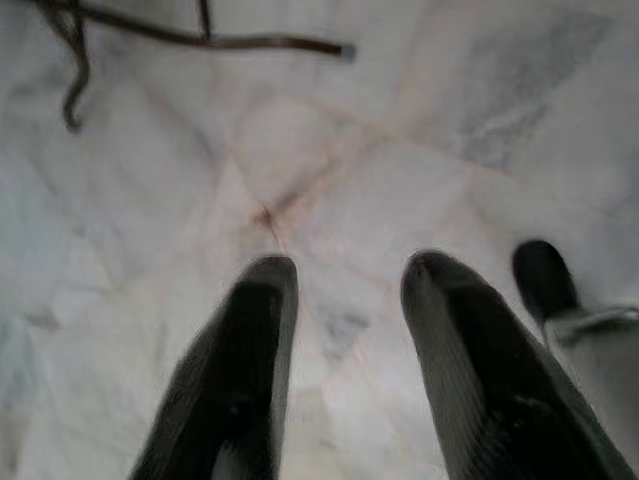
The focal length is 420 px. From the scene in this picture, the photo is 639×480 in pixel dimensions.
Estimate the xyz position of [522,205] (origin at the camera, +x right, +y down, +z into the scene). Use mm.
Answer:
(310, -52, 634)

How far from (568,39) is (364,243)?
17.07 inches

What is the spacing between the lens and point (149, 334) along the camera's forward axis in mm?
877

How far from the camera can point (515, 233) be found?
638 mm

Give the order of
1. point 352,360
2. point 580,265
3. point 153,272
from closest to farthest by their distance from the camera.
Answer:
point 580,265 → point 352,360 → point 153,272

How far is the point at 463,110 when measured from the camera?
0.66m

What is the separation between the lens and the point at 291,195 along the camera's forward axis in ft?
2.49

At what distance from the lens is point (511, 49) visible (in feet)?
2.10

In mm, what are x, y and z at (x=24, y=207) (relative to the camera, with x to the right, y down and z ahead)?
(-702, -77, 992)

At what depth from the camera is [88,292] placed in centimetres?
93.0

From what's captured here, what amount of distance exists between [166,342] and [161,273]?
142mm

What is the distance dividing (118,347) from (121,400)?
11.6cm

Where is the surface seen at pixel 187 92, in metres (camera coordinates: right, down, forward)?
(-0.268, -0.298, 0.848)

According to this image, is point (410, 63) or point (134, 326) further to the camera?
point (134, 326)

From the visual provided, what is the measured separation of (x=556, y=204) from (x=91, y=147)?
0.92m

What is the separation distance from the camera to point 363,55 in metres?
0.71

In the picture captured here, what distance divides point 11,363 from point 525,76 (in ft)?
4.14

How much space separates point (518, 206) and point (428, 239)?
5.66 inches

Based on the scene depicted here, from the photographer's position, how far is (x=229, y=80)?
81.8 cm

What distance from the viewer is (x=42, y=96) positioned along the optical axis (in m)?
0.97

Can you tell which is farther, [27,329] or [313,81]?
[27,329]

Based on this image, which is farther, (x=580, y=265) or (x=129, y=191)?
(x=129, y=191)

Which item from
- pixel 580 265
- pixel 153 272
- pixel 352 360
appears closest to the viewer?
pixel 580 265
